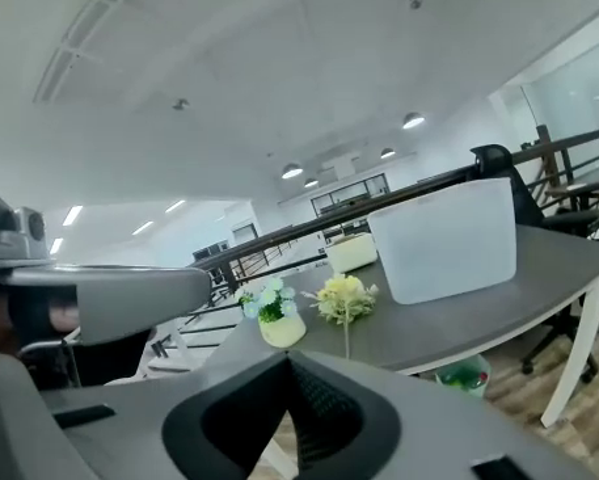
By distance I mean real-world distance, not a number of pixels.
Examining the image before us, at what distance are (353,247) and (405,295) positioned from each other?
377 millimetres

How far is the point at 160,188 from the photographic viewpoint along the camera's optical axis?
252.4cm

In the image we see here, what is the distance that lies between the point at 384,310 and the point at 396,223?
0.730ft

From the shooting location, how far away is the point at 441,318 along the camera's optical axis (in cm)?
35.3

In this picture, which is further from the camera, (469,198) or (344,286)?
(344,286)

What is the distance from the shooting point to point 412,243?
15.49 inches

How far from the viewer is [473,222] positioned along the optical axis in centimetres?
33.5

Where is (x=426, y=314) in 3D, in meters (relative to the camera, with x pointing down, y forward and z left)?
(0.163, 0.384, -0.286)

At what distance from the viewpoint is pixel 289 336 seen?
0.451 metres

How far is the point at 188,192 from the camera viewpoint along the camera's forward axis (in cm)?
309.5

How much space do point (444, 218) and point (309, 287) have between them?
582mm

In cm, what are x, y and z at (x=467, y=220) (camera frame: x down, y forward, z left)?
(-4.2, 34.0, -34.5)

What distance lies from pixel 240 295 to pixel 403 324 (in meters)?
0.390

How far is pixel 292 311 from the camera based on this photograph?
1.364 feet

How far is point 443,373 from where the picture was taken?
0.264 metres

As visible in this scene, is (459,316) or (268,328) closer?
(459,316)

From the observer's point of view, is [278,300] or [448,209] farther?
[278,300]

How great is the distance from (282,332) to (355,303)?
0.637 feet

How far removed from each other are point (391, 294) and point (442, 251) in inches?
7.72

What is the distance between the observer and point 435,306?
392mm

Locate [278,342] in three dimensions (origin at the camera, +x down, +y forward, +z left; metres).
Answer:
(0.251, 0.445, 0.050)
